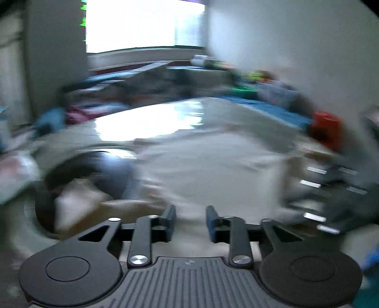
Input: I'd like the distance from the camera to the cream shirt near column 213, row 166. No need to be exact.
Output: I'd say 32 centimetres.
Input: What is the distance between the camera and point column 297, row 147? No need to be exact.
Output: The camera is 40 centimetres from point column 297, row 147.
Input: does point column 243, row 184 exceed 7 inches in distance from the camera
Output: yes
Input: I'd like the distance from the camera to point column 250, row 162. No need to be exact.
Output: Maybe 33 centimetres.
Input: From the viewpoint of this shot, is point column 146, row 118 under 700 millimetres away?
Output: yes
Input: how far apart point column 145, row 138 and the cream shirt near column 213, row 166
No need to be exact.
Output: Somewhere around 19 centimetres.
